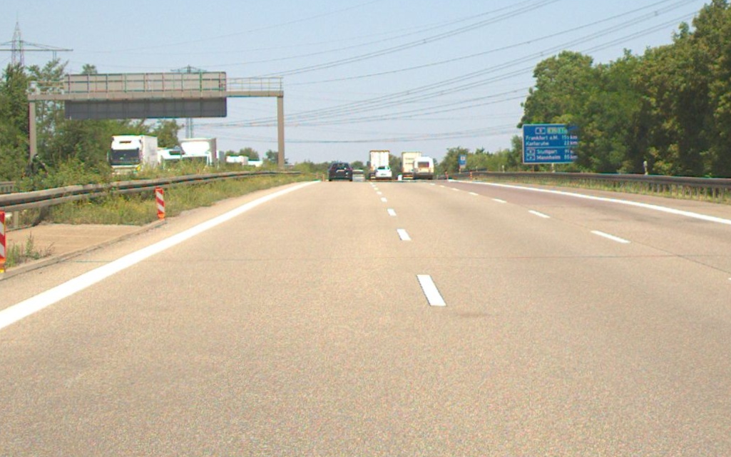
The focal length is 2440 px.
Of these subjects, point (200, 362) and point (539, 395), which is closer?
point (539, 395)

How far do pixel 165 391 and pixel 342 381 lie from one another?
123 centimetres

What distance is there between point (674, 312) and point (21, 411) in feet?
32.7

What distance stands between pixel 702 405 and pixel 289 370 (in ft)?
10.7

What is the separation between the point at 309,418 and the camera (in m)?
13.7

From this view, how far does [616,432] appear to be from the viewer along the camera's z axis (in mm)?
13116

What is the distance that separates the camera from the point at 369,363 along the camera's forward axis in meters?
17.1

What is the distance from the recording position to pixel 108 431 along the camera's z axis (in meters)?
13.1

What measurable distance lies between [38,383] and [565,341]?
5.06 m

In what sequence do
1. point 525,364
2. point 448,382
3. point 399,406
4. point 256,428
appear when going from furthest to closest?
point 525,364, point 448,382, point 399,406, point 256,428

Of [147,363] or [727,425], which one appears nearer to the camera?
[727,425]

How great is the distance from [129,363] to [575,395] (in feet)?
11.9

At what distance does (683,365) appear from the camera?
1713cm

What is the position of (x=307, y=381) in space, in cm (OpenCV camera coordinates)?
(-37, 98, 1583)

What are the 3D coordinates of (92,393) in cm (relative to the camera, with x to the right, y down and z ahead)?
(-167, 100, 1509)

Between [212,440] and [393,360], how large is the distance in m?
4.93

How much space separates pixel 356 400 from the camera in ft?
47.8

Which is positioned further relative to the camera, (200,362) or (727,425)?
(200,362)

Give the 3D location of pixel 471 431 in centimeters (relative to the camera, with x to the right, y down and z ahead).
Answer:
(57, 108, 1312)

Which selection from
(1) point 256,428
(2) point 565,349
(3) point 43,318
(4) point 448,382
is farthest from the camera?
(3) point 43,318

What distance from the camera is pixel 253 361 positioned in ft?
56.8

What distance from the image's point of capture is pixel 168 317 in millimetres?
21527

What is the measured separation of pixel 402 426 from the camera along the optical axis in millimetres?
13297
